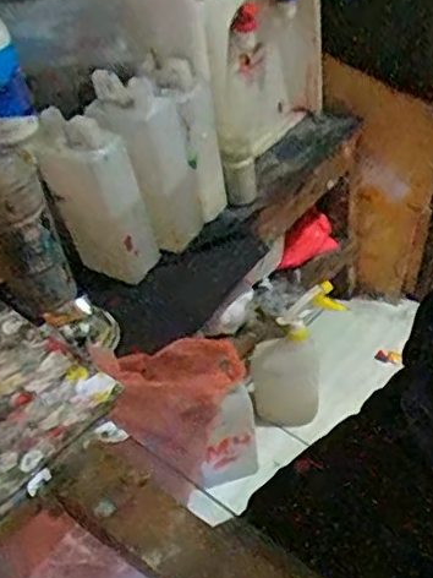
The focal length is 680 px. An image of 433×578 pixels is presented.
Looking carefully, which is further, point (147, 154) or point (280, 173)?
point (280, 173)

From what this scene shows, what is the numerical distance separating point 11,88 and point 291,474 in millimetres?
602

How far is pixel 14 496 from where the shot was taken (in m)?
0.371

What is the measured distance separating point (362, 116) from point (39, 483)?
844 millimetres

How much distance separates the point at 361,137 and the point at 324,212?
13.9cm

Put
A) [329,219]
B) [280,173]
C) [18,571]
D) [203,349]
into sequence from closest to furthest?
[18,571]
[203,349]
[280,173]
[329,219]

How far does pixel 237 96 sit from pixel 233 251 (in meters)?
0.207

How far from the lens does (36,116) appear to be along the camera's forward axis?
2.724ft

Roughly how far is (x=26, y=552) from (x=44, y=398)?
0.100 metres

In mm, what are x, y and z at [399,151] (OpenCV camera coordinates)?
(278, -206, 1058)

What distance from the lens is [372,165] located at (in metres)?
1.113

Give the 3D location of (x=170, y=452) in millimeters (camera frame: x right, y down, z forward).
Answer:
(-57, 203, 826)

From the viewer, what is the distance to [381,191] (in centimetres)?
114.0

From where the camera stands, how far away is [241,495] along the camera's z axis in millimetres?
1060

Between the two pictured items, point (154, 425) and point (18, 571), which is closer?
point (18, 571)

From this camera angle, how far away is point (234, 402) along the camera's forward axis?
935 millimetres

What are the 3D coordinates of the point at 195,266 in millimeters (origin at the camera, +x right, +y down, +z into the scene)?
(-29, -29, 935)

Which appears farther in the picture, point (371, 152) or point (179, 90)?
point (371, 152)

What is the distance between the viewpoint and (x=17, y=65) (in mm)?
806

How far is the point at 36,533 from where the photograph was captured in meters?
0.352

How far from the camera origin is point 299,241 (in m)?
1.153

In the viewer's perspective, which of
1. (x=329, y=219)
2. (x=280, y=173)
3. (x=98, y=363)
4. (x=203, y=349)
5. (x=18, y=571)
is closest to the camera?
(x=18, y=571)

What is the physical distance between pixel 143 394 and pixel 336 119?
54.6cm
